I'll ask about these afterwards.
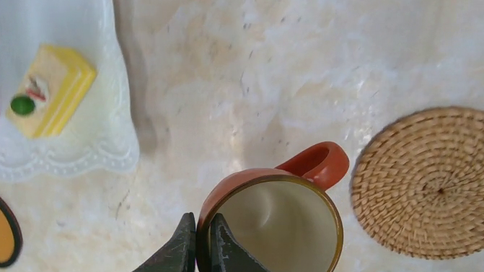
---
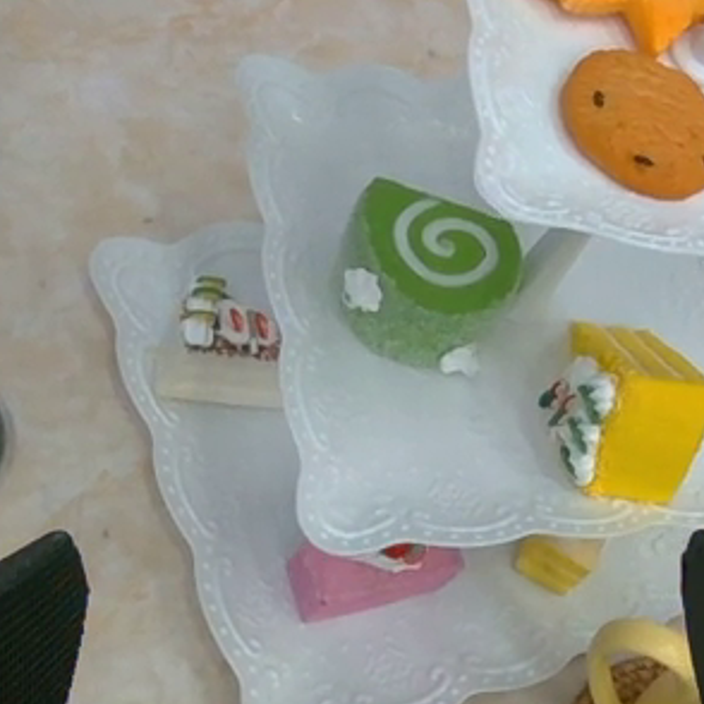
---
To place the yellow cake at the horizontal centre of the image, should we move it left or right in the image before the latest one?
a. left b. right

b.

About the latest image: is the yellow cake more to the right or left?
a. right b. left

a.

